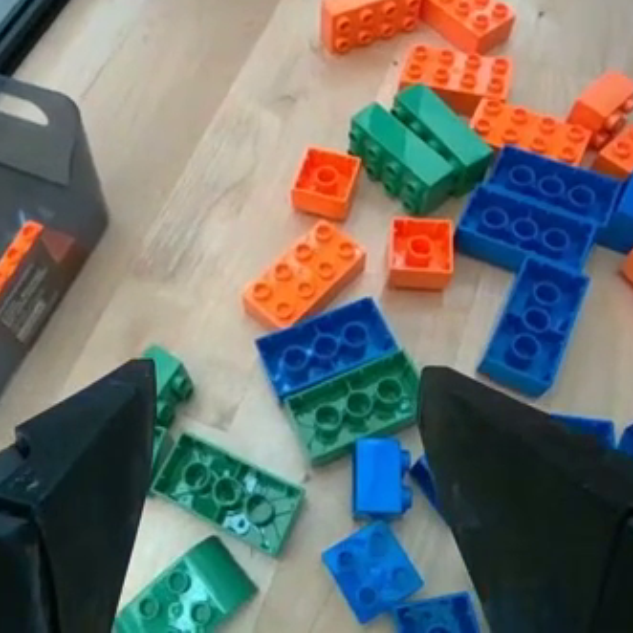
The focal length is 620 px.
1. Judging by the image, which way, down or up, should the green block @ 201,588 go to reach the green studded plastic brick @ 232,492?
up
2. Which direction must the green block @ 201,588 be moved, horizontally, to be centred in the photograph?
right
3. To withdraw sideways from the green studded plastic brick @ 232,492, should the gripper move to the left or to the right?
right
